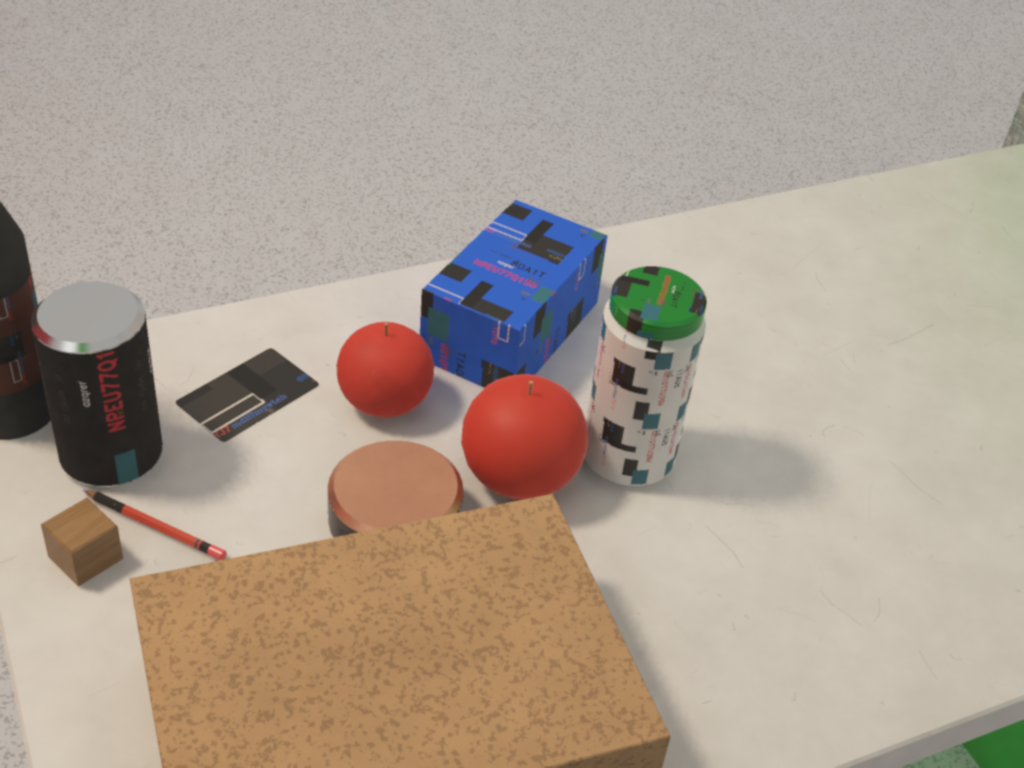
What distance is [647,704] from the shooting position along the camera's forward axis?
0.697m

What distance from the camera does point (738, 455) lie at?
941 millimetres

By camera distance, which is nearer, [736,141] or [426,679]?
[426,679]

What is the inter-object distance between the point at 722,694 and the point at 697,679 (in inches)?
0.66

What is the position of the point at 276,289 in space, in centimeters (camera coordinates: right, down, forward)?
(-37.1, -14.9, 213.9)

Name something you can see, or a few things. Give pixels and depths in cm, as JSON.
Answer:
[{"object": "box", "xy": [512, 295], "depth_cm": 94.6}, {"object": "block", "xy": [82, 541], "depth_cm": 79.8}]

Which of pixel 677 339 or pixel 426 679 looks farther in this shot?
pixel 677 339

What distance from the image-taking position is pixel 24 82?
8.299 ft

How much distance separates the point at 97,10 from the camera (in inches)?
108.36

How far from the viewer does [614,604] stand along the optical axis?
0.835 metres

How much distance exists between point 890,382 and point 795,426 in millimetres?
96

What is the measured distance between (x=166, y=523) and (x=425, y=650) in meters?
0.223

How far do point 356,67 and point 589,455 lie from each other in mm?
1914

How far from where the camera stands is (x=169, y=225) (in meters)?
2.240

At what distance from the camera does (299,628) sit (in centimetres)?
71.5

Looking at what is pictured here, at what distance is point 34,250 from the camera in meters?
2.164

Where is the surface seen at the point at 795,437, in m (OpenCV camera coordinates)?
(0.200, 0.038, 0.959)

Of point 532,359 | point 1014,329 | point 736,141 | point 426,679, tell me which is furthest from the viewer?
point 736,141
